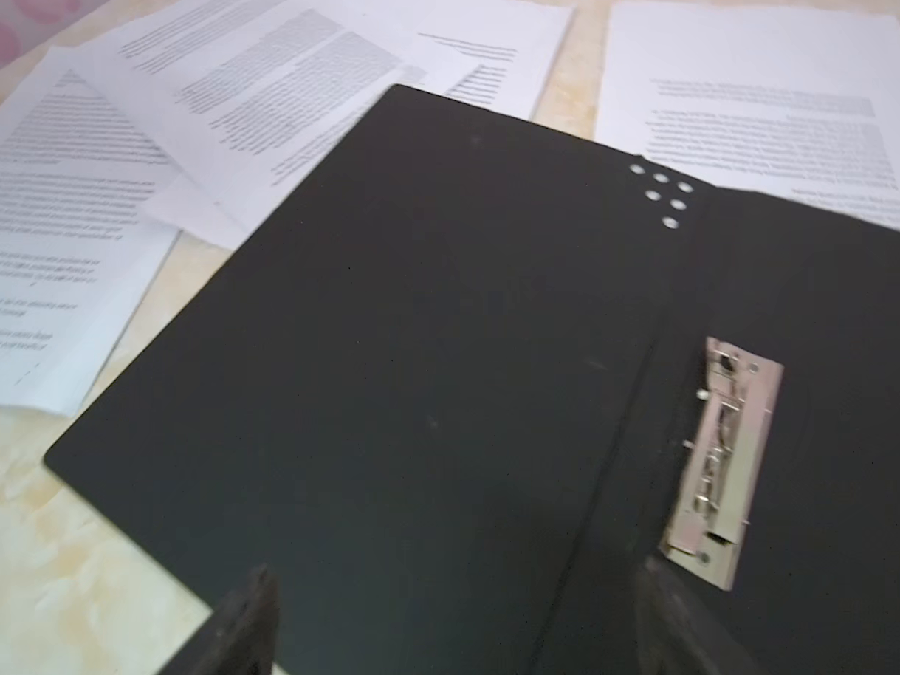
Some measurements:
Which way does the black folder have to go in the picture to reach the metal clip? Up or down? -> down
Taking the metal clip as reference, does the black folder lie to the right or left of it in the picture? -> left
